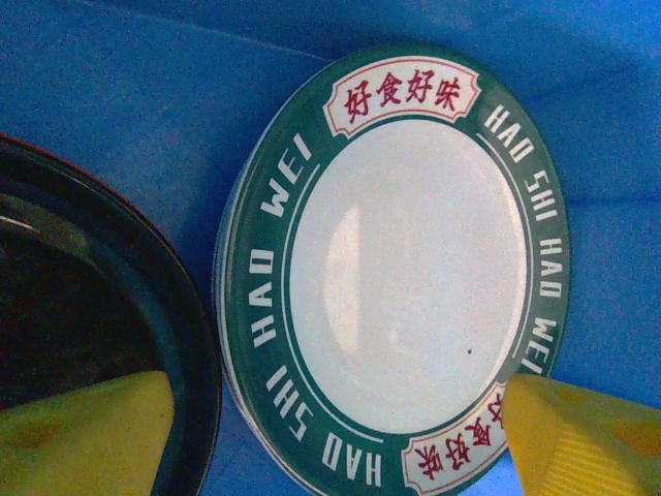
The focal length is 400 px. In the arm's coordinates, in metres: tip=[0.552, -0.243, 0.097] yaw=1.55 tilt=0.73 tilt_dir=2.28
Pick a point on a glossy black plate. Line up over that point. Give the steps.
Glossy black plate: at (72, 300)
Spot straight below the gripper: (263, 353)
Gap right in the picture ≈ -0.051 m
Gap up in the picture ≈ 0.019 m
Picture right, in the arm's axes = (cos(yaw), sin(yaw)) = (cos(1.55), sin(1.55)) = (0.021, 1.000)
Picture up, in the arm's axes = (-sin(yaw), cos(yaw)) = (-1.000, 0.021)
Move = gap right × picture right + gap up × picture up = -0.051 × (0.021, 1.000) + 0.019 × (-1.000, 0.021) = (-0.020, -0.051) m
New position = tip + move = (0.552, -0.243) + (-0.020, -0.051) = (0.532, -0.294) m
Distance to move = √((-0.020)² + (-0.051)²) = 0.055 m
Lined up before the move (within 0.02 m)? 0.055 ≥ 0.02, so no
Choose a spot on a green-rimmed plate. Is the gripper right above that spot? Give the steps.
Green-rimmed plate: at (408, 274)
Spot straight below the gripper: (263, 353)
Gap right in the picture ≈ 0.078 m
Gap up in the picture ≈ 0.021 m
Picture right, in the arm's axes = (cos(yaw), sin(yaw)) = (cos(1.55), sin(1.55)) = (0.021, 1.000)
Picture up, in the arm's axes = (-sin(yaw), cos(yaw)) = (-1.000, 0.021)
Move = gap right × picture right + gap up × picture up = 0.078 × (0.021, 1.000) + 0.021 × (-1.000, 0.021) = (-0.019, 0.078) m
New position = tip + move = (0.552, -0.243) + (-0.019, 0.078) = (0.533, -0.165) m
Distance to move = √((-0.019)² + 0.078²) = 0.080 m
Lined up (within 0.02 m)? 0.080 ≥ 0.02, so no
